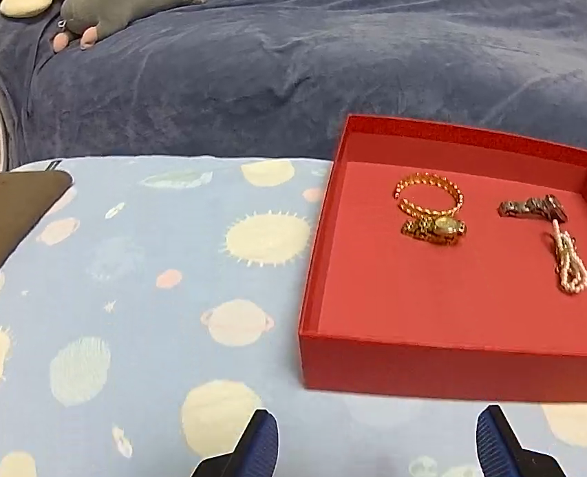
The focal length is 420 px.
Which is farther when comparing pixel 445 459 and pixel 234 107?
pixel 234 107

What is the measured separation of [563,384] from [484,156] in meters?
0.236

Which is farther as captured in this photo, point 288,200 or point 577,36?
point 577,36

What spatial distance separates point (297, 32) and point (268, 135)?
0.225 m

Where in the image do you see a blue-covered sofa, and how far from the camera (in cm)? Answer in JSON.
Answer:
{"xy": [411, 23], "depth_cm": 83.3}

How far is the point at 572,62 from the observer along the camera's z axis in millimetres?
717

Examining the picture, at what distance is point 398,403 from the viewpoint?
20.6 centimetres

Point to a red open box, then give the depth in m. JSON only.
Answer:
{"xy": [501, 377], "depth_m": 0.183}

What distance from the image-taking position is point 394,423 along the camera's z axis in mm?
197

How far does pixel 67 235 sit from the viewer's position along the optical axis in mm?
336

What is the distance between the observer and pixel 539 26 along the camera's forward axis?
0.859 meters

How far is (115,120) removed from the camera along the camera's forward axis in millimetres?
874

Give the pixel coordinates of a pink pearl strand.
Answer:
(570, 263)

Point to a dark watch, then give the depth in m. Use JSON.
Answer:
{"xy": [532, 208], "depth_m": 0.313}

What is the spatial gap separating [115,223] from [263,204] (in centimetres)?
12.6

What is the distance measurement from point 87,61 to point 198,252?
0.816 meters

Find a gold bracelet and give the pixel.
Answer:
(429, 196)

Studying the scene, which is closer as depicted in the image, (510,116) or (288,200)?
(288,200)

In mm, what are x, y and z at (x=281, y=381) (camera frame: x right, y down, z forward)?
(-8, 76, 222)

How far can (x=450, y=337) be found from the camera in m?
0.236

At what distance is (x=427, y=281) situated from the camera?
0.273m

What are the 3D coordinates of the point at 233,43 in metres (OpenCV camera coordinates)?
(-0.133, -0.391, 0.788)
